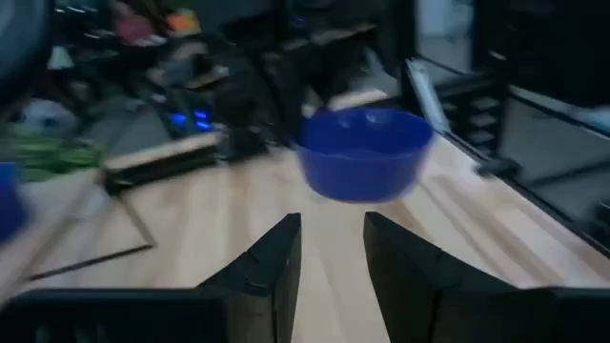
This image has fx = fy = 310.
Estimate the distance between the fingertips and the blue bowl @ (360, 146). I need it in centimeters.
18.1 centimetres
